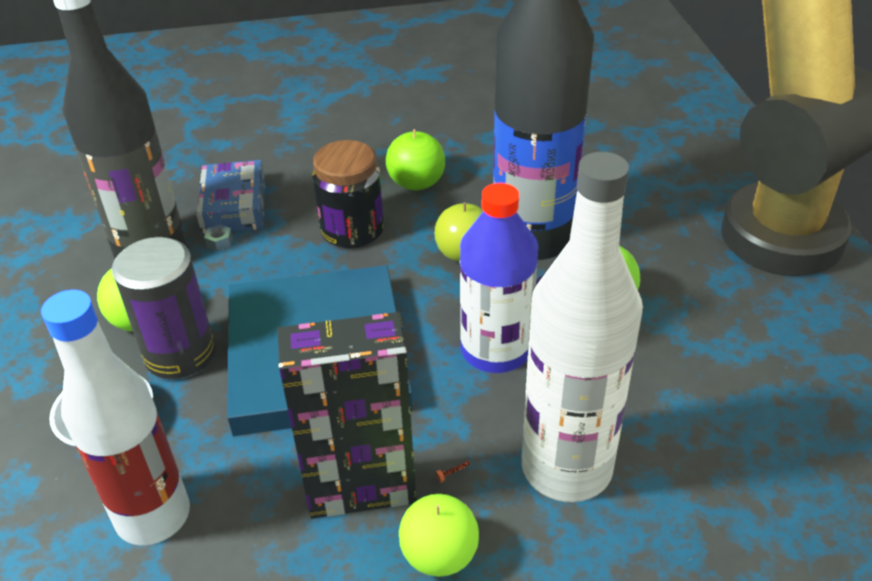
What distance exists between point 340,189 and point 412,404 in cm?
24.1

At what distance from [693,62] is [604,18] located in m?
0.170

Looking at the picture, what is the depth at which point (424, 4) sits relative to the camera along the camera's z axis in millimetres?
1390

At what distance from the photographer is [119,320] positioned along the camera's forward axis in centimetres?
85.1

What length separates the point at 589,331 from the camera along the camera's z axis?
23.69 inches

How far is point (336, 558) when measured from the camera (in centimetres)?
69.8

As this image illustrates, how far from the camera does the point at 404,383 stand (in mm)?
632

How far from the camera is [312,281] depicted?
0.892 meters

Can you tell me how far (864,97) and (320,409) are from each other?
57.9 centimetres

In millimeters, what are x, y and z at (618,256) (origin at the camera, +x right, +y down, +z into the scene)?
(119, -22, 592)

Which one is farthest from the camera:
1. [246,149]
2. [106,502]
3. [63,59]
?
[63,59]

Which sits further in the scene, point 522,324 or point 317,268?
point 317,268

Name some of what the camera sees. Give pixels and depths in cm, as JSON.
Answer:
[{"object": "bottle", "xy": [115, 427], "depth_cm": 61.8}, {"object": "can", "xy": [164, 307], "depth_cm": 77.3}]

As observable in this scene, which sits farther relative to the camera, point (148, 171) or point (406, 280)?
point (406, 280)

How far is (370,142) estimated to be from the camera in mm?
1116

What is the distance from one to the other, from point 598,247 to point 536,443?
0.638 feet

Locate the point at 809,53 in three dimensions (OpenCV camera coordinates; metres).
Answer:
(0.332, -0.211, 0.805)

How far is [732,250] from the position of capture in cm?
94.4
